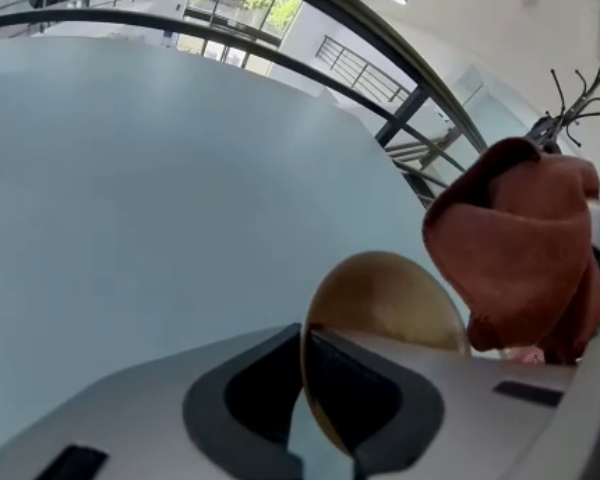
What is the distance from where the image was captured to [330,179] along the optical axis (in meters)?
0.289

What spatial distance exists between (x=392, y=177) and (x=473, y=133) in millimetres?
996

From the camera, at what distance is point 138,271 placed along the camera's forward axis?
0.118m

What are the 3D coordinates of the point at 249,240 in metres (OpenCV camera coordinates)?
(-0.043, 0.001, 0.174)

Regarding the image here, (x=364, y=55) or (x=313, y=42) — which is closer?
(x=364, y=55)

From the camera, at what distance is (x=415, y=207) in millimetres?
396

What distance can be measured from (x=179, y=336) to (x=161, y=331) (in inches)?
0.45

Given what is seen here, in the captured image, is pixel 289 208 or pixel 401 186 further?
pixel 401 186

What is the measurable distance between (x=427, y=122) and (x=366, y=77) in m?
2.932

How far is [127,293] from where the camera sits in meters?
0.108

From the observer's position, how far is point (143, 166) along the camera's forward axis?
0.154m

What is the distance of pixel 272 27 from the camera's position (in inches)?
178.05

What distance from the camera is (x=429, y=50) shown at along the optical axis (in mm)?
3016

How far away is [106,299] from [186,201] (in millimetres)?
96

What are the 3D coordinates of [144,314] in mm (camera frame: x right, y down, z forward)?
(-94, 47, 108)

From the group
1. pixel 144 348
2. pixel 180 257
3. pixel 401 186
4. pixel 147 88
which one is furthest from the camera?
pixel 401 186

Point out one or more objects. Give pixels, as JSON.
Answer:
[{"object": "tan bowl", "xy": [385, 300]}]

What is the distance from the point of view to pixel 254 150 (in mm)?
241
